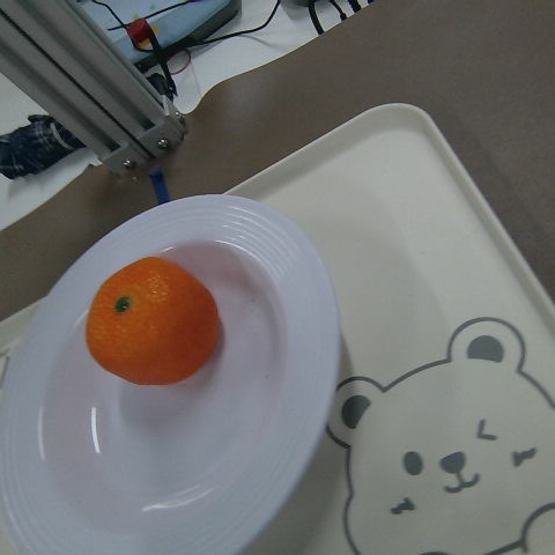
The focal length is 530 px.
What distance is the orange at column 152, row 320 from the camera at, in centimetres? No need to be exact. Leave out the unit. 26
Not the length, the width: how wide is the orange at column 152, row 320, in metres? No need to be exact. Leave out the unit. 0.07
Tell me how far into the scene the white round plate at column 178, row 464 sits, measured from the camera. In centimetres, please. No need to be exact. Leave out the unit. 29
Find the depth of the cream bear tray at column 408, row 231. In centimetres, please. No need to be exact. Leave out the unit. 30
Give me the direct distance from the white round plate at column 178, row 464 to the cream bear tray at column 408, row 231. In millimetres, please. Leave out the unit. 180
